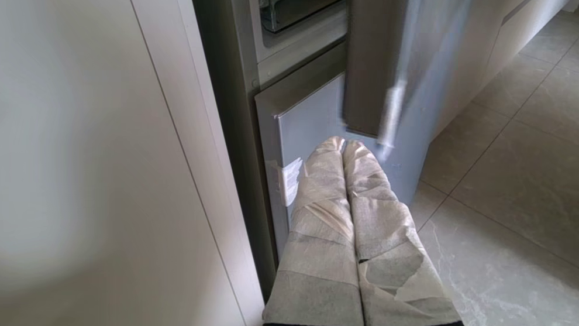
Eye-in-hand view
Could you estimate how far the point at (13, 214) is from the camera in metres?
0.407 metres
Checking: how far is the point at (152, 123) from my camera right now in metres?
0.476 metres
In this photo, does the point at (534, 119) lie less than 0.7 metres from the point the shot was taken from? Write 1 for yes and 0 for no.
0
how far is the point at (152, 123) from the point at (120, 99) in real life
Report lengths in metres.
0.056 metres
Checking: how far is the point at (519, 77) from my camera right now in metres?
1.939 metres
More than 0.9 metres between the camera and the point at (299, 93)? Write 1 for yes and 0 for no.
0
